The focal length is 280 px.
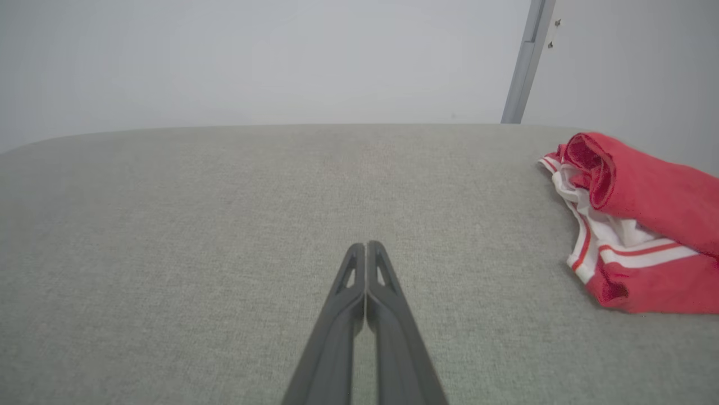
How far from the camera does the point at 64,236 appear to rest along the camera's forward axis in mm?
237

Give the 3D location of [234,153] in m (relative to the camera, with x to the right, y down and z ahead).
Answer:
(-0.153, -0.061, 0.338)

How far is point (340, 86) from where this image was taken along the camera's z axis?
1.889ft

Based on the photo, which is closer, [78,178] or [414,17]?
[78,178]

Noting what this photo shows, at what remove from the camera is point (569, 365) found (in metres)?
0.15

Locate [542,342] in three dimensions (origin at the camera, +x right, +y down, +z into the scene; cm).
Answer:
(10.5, 8.0, 15.8)

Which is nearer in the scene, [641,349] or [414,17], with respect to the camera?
[641,349]

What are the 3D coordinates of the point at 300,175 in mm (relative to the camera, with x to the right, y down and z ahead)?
(-62, -28, 289)

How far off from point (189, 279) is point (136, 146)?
11.67 inches

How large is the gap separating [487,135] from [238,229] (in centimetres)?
32.5

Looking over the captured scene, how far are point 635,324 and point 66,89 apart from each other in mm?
998

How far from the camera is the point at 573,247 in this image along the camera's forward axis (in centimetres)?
20.8

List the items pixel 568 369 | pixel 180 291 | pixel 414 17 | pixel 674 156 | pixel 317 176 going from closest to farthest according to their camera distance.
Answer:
1. pixel 568 369
2. pixel 180 291
3. pixel 317 176
4. pixel 414 17
5. pixel 674 156

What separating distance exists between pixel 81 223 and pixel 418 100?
55.9cm

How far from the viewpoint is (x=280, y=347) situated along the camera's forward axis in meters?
0.16

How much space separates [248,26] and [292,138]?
0.31m

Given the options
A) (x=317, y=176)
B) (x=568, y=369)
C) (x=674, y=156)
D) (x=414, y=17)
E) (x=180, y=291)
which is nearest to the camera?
(x=568, y=369)

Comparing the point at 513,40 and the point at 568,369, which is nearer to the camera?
the point at 568,369

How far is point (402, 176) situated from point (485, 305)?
14.7 cm

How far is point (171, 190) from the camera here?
27.8cm

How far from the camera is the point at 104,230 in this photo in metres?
0.24

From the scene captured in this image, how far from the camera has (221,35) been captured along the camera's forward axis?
0.53m

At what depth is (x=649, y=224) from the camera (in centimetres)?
17.8
